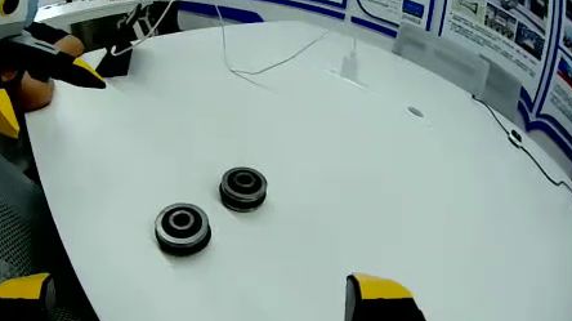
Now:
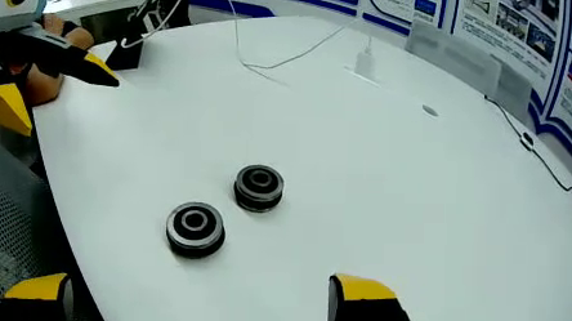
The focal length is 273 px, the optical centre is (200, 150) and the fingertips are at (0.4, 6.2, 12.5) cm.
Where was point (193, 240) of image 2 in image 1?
[181, 238]
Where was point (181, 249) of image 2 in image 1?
[169, 247]
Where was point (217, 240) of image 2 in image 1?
[203, 238]
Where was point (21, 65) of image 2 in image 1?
[12, 72]
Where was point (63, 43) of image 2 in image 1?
[52, 49]
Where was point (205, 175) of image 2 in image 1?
[193, 177]
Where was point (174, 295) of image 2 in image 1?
[164, 292]
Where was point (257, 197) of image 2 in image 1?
[241, 198]
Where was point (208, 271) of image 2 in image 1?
[196, 268]
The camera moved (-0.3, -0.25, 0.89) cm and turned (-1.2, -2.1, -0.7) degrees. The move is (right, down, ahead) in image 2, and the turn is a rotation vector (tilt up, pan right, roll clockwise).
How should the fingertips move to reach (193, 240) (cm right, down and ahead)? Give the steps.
Match in image 1: (181, 238)
Lens distortion: small
Corrected for the turn = (181, 238) rotated by (1.2, 2.1, 0.7) degrees = (190, 231)
Parallax in y = 231 - 240 = -9 px, too small to triangulate
Depth by eye ≈ 18.1 cm
Right of the camera ≈ -0.5 cm
Down from the camera ≈ 6.2 cm
Offset = (right, down, depth) - fingertips = (-0.5, 6.2, 18.1) - (0.4, 6.2, 12.5) = (-0.9, 0.0, 5.6) cm
Between the fingers? no
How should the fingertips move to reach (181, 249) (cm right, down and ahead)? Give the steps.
Match in image 1: (169, 247)
Lens distortion: small
Corrected for the turn = (169, 247) rotated by (1.2, 2.1, 0.7) degrees = (178, 240)
Parallax in y = 240 - 249 = -9 px, too small to triangulate
Depth by eye ≈ 18.4 cm
Right of the camera ≈ -1.4 cm
Down from the camera ≈ 7.0 cm
Offset = (right, down, depth) - fingertips = (-1.4, 7.0, 18.4) - (0.4, 6.2, 12.5) = (-1.8, 0.8, 5.9) cm
Between the fingers? no
